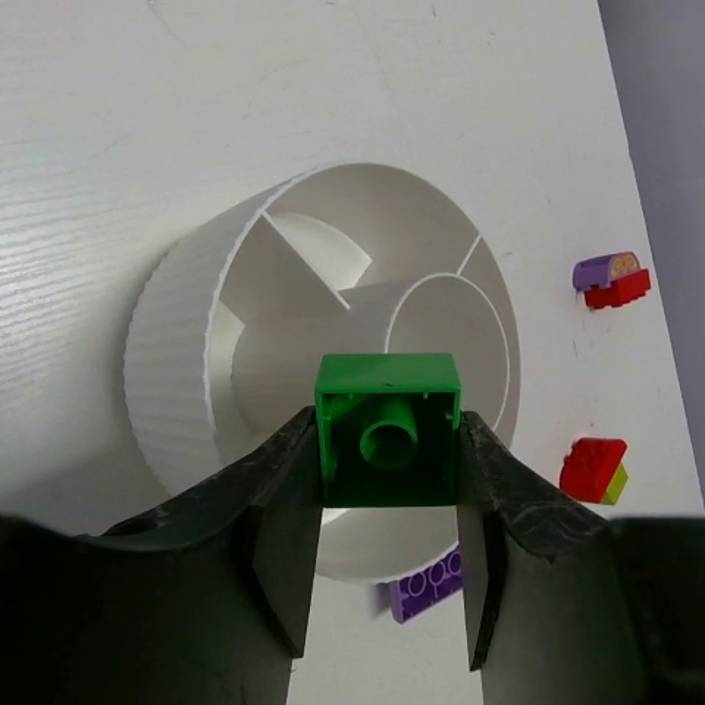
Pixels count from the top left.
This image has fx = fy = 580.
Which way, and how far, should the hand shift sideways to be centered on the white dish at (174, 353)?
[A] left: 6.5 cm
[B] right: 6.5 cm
A
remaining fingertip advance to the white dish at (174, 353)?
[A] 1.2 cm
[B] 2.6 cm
B
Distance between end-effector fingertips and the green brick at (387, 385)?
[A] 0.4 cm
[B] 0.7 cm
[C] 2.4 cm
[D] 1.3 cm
C
